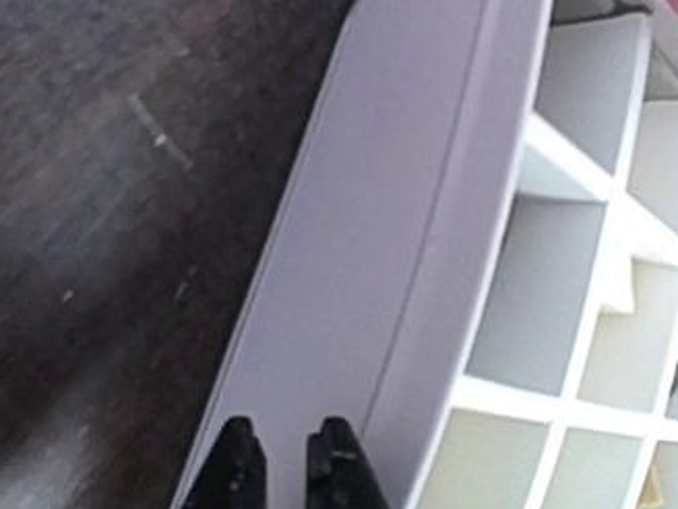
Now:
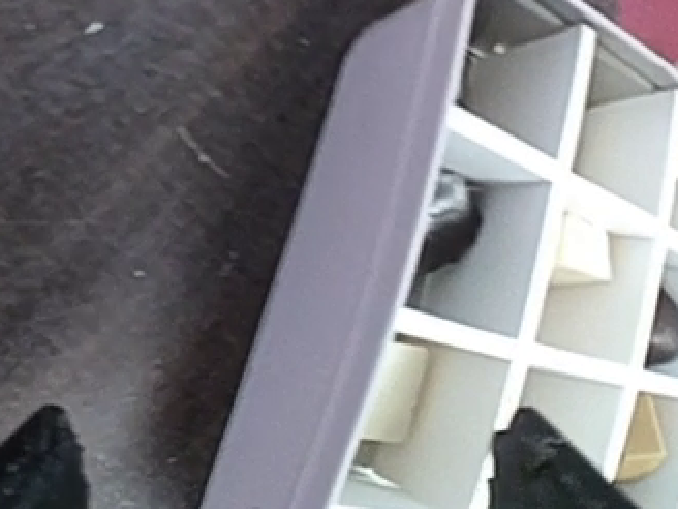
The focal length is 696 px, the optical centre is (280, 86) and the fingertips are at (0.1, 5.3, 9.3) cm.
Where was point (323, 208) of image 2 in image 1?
[320, 217]
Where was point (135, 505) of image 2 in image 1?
out of view
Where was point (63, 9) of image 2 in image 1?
out of view
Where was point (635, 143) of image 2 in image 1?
[669, 156]
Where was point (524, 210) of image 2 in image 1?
[568, 234]
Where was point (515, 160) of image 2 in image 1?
[569, 172]
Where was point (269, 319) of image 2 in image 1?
[237, 357]
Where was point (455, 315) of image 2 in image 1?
[491, 373]
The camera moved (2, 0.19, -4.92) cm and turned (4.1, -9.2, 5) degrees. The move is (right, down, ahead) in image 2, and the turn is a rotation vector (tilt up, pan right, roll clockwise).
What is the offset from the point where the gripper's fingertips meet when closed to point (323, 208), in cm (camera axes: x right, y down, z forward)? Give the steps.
Same point in image 1: (320, 217)
Lens distortion: small
Corrected for the turn = (320, 217) rotated by (-4.1, 9.2, -5) degrees = (450, 264)
Disparity in x = 450 - 323 = 127 px
Pixels from centre = 450 - 280 = 170 px
Depth = (focal length * move right - pixels from centre * move ahead) / disparity = (696 * 2 - 170 * (-4.92)) / 127 = (1392 - (-836.4)) / 127 = 2228.4 / 127 = 17.5 cm
Right of the camera = (x - centre x) * depth / focal length = (323 - 280) * 17.5 / 696 = 1.1 cm
Down from the camera = (y - centre y) * depth / focal length = (208 - 86) * 17.5 / 696 = 3.1 cm
Offset = (right, down, depth) - fingertips = (1.1, 3.1, 17.5) - (0.1, 5.3, 9.3) = (1.0, -2.2, 8.2) cm
Is that point where the fingertips would close? no
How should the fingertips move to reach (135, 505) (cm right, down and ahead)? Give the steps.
Same point in image 1: out of view, so can't triangulate
Estimated depth ~ 15.6 cm
Right of the camera ~ -3.8 cm
Down from the camera ~ 10.9 cm
Offset = (right, down, depth) - fingertips = (-3.8, 10.9, 15.6) - (0.1, 5.3, 9.3) = (-3.9, 5.6, 6.3) cm
Is that point where the fingertips would close? no
